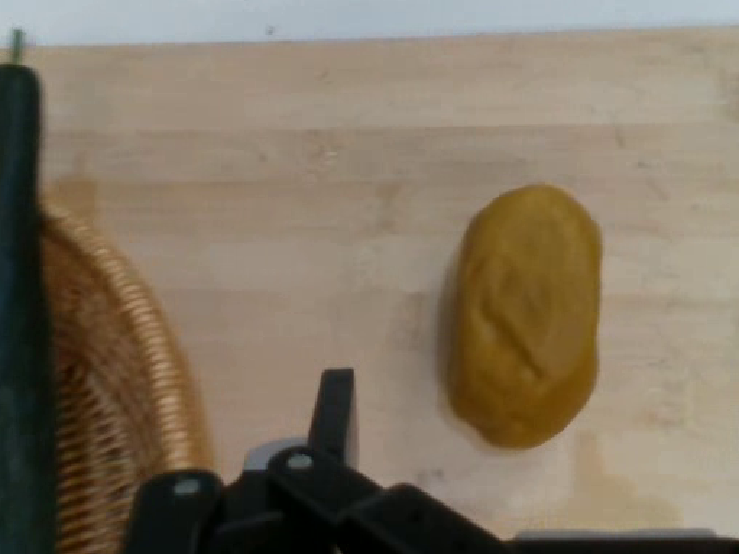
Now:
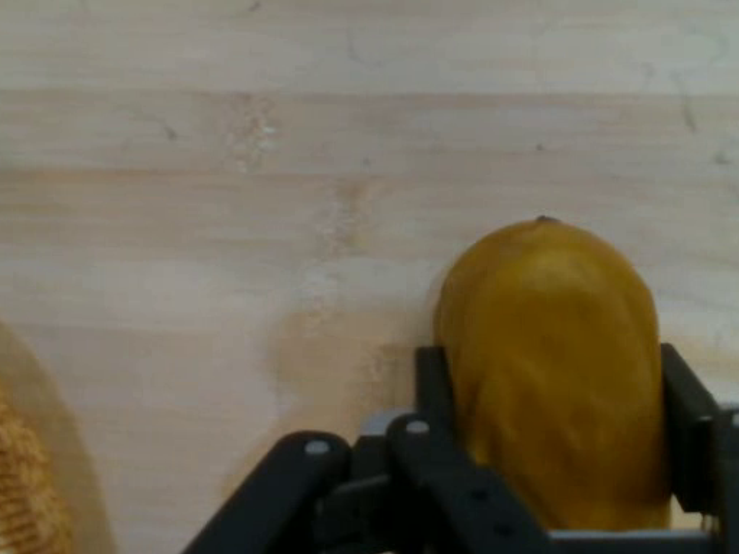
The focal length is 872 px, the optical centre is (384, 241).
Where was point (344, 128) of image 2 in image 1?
[384, 151]
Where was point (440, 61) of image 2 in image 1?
[449, 107]
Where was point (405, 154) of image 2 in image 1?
[426, 167]
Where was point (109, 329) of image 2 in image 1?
[215, 288]
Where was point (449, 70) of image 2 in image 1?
[455, 112]
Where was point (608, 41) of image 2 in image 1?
[563, 92]
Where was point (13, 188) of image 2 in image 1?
[150, 196]
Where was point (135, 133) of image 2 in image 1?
[237, 158]
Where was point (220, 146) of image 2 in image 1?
[297, 165]
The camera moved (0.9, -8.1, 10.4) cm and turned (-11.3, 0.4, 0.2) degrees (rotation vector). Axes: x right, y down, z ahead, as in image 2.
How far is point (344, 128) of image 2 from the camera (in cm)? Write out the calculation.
In image 1: (384, 151)
Lens distortion: small
Corrected for the turn = (384, 151) rotated by (11.3, -0.4, -0.2) degrees = (377, -29)
Disparity in y = -29 − 128 = -157 px
Pixels from centre = -29 − 241 = -270 px
Depth = (focal length × move down − pixels from centre × move ahead) ÷ disparity = (872 × (-8.1) − (-270) × 10.4) ÷ (-157) = (-7063.2 − (-2808)) ÷ (-157) = -4255.2 ÷ (-157) = 27.1 cm
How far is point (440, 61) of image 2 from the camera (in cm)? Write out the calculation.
In image 1: (449, 107)
Lens distortion: small
Corrected for the turn = (449, 107) rotated by (11.3, -0.4, -0.2) degrees = (445, -77)
Disparity in y = -77 − 61 = -138 px
Pixels from centre = -77 − 241 = -318 px
Depth = (focal length × move down − pixels from centre × move ahead) ÷ disparity = (872 × (-8.1) − (-318) × 10.4) ÷ (-138) = (-7063.2 − (-3307.2)) ÷ (-138) = -3756 ÷ (-138) = 27.2 cm
